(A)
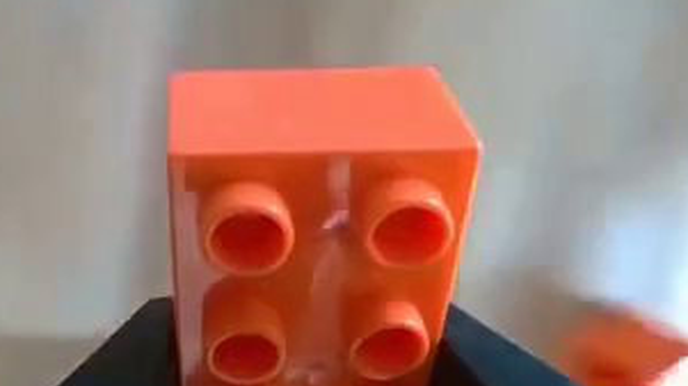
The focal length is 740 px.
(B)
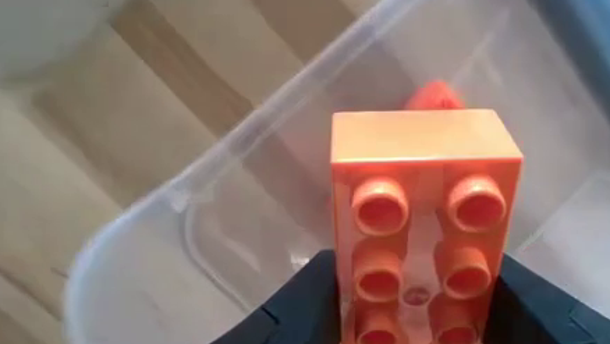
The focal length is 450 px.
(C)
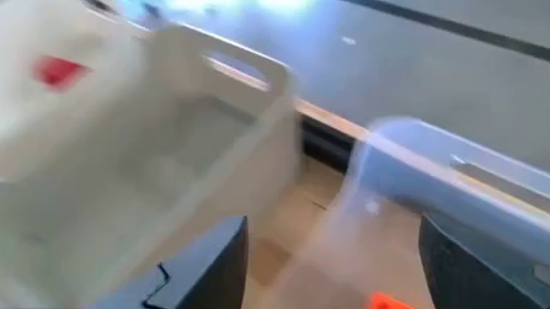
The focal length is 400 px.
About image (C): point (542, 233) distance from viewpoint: 19 cm
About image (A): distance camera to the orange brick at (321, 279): 8 cm
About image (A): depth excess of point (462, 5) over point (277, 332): 11 cm
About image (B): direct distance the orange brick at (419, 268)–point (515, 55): 15 cm
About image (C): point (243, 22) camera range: 196 cm
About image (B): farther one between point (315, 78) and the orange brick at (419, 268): point (315, 78)
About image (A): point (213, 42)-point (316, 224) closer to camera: point (316, 224)
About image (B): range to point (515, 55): 19 cm
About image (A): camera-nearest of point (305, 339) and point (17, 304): point (305, 339)
